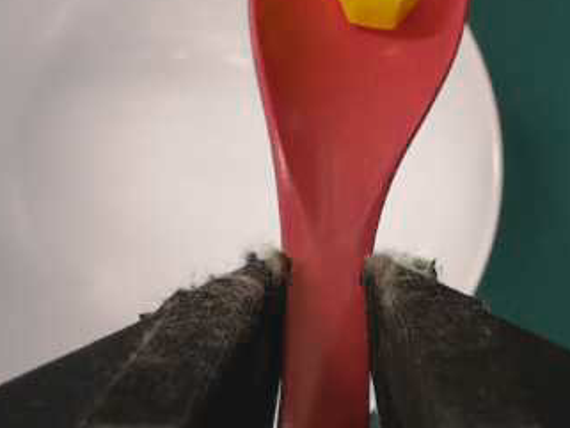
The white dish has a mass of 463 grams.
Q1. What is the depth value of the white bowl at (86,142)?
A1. 33.8 cm.

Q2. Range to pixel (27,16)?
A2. 31.5 cm.

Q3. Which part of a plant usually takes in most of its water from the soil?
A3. The roots usually take in most of a plant's water from the soil.

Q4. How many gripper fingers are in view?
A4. Two

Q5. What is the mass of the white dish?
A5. The white dish has a mass of 463 grams.

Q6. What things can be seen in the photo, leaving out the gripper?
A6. A spoon, a white dish and a small piece on the spoon

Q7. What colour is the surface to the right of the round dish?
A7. Dark green

